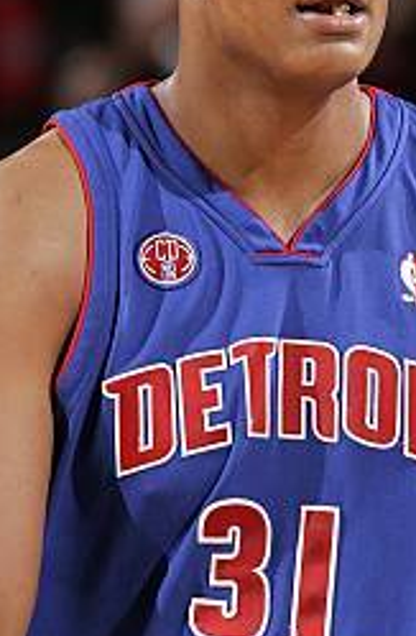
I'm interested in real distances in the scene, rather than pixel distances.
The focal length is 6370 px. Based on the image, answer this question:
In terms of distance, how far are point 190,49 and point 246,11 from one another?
29cm

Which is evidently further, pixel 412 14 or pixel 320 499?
pixel 412 14

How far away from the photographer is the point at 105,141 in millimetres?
6554

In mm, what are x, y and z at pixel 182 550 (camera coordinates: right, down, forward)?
(-25, 228, 6255)

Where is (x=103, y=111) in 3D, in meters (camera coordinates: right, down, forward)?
(-0.11, -0.22, 6.69)

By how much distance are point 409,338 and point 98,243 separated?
13.5 inches

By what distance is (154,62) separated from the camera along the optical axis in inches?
965

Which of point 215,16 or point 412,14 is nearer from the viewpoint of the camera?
point 215,16

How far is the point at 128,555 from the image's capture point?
20.7 feet

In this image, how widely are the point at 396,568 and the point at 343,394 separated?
0.59ft

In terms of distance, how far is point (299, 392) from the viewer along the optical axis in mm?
6288

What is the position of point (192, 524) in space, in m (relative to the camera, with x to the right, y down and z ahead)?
(-0.02, 0.20, 6.26)

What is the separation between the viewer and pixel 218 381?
6.26 meters

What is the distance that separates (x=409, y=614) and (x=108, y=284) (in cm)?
44

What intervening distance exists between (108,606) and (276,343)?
311mm

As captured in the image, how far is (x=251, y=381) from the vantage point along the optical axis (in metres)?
6.27

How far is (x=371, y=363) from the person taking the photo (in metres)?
6.35

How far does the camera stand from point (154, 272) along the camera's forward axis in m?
6.34

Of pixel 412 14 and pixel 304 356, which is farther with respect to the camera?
pixel 412 14

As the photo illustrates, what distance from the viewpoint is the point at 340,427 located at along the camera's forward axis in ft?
20.6

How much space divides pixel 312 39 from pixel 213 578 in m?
0.55
